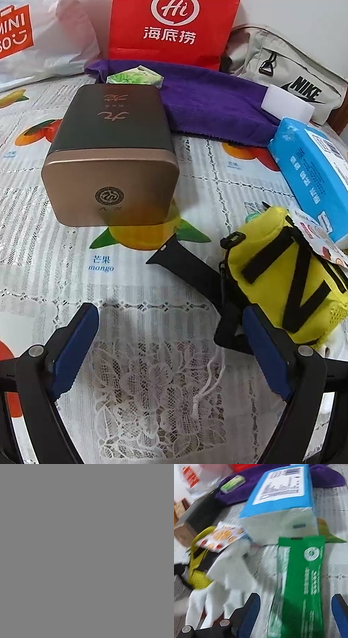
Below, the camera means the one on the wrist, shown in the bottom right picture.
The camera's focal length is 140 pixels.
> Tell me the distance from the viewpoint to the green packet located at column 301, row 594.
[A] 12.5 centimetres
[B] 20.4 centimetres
[A]
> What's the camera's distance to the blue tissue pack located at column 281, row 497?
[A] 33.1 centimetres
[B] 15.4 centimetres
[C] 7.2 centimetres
[B]
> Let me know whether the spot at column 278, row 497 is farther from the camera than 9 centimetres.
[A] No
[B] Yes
[B]
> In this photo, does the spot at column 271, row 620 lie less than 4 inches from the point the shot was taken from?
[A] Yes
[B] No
[B]
